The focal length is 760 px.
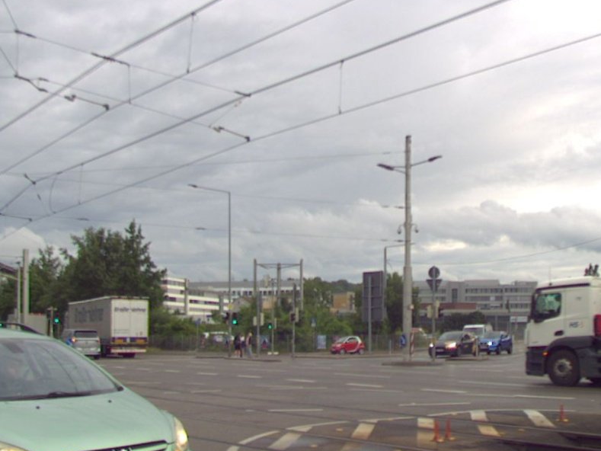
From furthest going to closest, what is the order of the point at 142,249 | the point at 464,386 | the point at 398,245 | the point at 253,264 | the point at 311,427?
1. the point at 142,249
2. the point at 253,264
3. the point at 398,245
4. the point at 464,386
5. the point at 311,427

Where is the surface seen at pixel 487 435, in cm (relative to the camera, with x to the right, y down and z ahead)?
(284, 309, 1123)

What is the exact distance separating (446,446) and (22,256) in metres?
50.8

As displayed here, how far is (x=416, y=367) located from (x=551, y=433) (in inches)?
908

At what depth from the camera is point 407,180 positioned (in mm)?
36562

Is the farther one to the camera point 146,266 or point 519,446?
point 146,266

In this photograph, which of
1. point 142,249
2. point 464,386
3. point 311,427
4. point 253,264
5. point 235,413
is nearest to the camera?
point 311,427

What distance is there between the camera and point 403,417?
13886 millimetres

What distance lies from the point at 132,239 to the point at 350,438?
66.9 m

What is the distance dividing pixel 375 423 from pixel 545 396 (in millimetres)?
7184

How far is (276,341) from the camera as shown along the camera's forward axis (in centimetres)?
6813

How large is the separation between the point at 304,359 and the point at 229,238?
32.7 ft

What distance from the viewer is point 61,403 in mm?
6278

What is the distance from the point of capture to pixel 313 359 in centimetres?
5422

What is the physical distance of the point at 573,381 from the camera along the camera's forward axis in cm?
2075

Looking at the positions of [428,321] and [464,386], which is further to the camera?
[428,321]

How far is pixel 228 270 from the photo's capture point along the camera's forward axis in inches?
2085

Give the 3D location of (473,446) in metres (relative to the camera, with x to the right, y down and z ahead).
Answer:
(2.36, 2.91, 10.06)

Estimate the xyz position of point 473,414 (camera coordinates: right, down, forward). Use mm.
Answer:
(3167, 3360, 13561)

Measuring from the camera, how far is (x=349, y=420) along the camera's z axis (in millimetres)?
13814

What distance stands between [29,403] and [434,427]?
792 centimetres

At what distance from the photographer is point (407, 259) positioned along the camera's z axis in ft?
118

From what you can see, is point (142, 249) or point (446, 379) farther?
point (142, 249)
